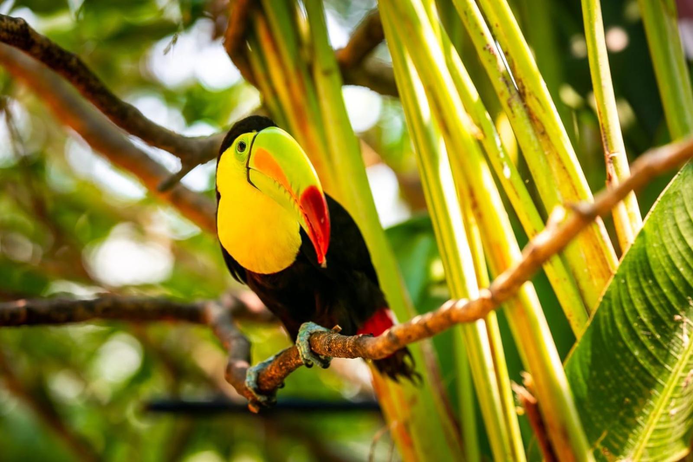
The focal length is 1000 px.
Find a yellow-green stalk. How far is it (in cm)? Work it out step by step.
Pixel: (450, 246)
Opposite edges: (387, 10), (502, 458)
Size in pixels = sqrt((502 - 387)^2 + (458 - 10)^2) = 463 px
Actual size ≈ 53.1 cm
Distance from the camera = focal length * actual size / size in pixels = 1000 * 53.1 / 463 = 114.7 cm
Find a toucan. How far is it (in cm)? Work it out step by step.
Pixel: (295, 244)
Opposite edges: (231, 128), (395, 379)
Size in pixels = sqrt((395 - 231)^2 + (379 - 128)^2) = 300 px
Actual size ≈ 38.3 cm
Distance from the camera = focal length * actual size / size in pixels = 1000 * 38.3 / 300 = 127.7 cm
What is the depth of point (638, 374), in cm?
111.6
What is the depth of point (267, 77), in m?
1.430
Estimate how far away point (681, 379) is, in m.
1.106
